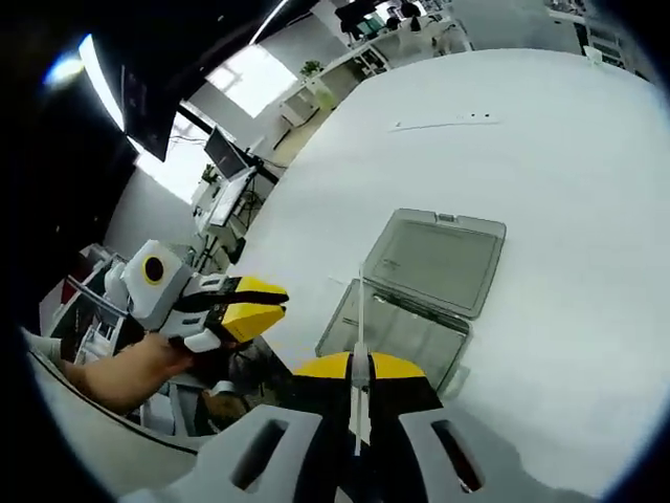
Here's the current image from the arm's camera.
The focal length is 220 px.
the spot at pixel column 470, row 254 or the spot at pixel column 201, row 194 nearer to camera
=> the spot at pixel column 470, row 254
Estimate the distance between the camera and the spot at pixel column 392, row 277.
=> 28.2 centimeters
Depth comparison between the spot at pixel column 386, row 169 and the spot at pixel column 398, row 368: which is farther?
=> the spot at pixel column 386, row 169
